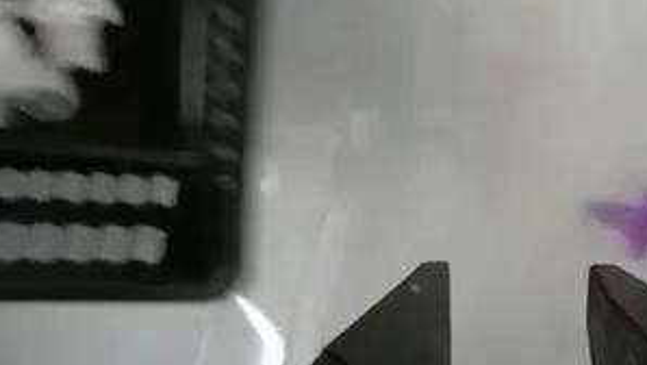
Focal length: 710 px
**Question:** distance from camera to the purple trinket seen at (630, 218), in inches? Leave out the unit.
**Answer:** 8.7

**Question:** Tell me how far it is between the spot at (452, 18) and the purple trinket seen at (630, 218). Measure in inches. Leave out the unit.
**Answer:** 3.6

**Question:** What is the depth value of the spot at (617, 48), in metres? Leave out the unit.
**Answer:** 0.201

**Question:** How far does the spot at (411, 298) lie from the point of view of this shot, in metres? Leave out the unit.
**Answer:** 0.091

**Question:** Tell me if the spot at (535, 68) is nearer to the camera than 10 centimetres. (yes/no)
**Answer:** no

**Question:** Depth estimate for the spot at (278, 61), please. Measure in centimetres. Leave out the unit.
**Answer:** 19.7

